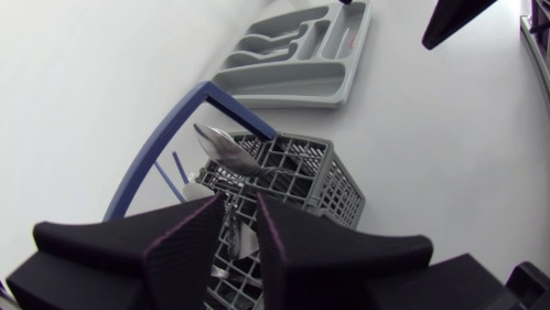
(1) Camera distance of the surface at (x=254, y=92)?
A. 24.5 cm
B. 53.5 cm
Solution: B
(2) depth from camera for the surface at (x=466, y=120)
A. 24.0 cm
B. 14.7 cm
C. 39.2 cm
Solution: A
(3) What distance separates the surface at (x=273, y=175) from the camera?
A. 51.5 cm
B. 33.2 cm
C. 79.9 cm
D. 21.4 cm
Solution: D
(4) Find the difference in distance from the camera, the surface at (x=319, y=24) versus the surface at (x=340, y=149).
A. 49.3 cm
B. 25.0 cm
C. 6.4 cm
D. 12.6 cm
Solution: D
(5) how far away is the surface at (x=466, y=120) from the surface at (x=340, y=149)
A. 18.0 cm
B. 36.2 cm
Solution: A
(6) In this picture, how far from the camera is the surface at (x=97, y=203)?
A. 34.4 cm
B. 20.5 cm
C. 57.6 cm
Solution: C
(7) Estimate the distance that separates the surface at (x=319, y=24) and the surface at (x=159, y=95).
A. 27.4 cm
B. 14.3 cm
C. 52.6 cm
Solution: C
